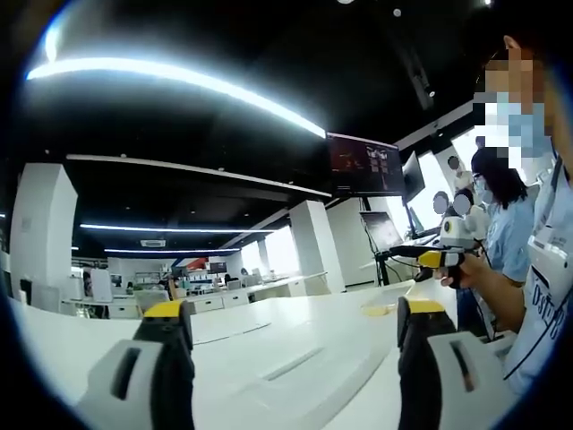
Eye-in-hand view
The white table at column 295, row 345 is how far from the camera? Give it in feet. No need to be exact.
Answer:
~1ft
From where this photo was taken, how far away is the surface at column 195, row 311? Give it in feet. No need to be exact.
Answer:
~6ft
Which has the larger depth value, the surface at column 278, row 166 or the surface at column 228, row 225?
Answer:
the surface at column 228, row 225
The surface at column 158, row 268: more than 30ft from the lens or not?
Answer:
no
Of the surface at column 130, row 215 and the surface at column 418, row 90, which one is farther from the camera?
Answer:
the surface at column 130, row 215
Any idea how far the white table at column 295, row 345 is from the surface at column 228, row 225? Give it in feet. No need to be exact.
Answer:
~19ft
